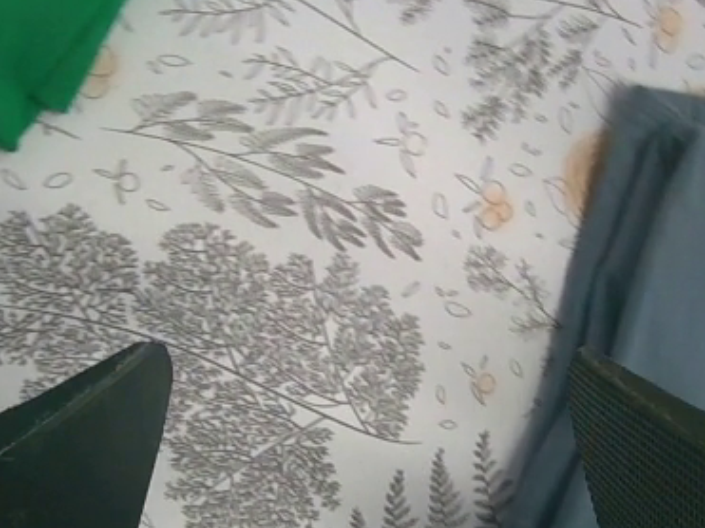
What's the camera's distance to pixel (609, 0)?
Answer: 28.6 cm
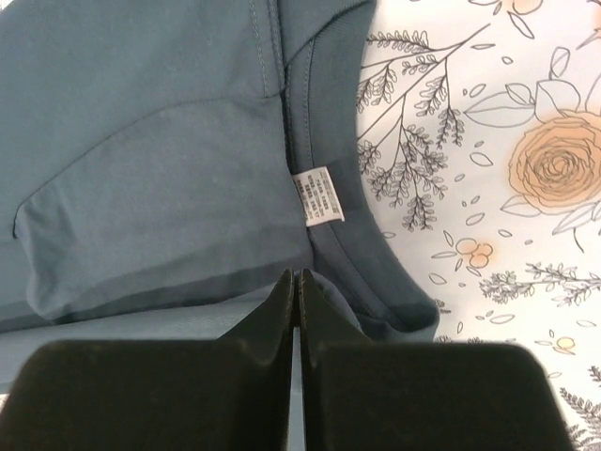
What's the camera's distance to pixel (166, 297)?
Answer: 23.6 cm
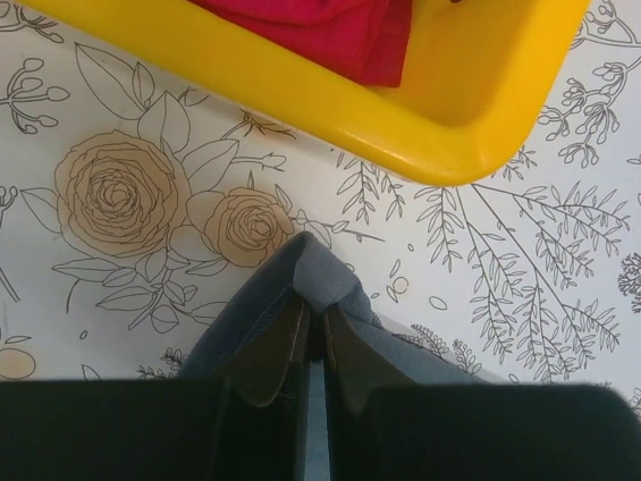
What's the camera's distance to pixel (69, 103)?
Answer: 13.1 cm
